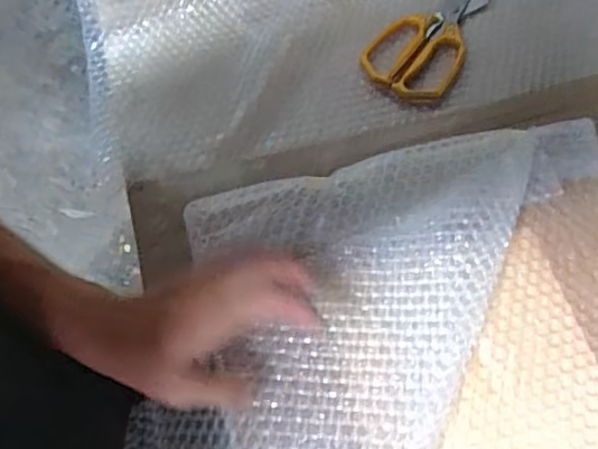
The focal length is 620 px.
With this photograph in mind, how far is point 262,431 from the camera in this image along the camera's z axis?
17.46 inches

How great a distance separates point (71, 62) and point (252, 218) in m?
1.413

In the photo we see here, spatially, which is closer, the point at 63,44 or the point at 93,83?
the point at 93,83

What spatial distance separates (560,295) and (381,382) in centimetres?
16.5

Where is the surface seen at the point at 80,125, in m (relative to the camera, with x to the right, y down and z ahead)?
(-0.565, -0.256, 1.628)

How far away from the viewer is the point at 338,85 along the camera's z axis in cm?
64.7

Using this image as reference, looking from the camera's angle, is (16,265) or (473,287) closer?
(16,265)

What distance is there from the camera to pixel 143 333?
0.391 m

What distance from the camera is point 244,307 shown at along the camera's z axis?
1.324 feet

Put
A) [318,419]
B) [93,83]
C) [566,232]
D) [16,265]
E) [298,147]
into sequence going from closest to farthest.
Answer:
[16,265], [318,419], [566,232], [298,147], [93,83]

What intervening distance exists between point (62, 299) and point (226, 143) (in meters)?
0.276

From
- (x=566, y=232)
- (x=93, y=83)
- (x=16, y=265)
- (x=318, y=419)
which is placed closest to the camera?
(x=16, y=265)

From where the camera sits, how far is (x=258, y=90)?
2.106 feet

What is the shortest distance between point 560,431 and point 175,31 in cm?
55.0

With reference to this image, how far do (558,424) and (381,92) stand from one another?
358mm

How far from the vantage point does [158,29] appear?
698mm

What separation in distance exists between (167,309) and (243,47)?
0.372 m

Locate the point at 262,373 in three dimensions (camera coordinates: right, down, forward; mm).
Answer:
(-26, 109, 467)

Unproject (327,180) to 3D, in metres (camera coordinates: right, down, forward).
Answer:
(0.026, -0.039, 0.552)

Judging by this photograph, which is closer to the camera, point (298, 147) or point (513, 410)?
point (513, 410)

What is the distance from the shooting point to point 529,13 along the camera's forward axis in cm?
66.7

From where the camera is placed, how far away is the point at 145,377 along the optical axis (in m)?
0.389

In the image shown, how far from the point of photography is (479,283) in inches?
18.56
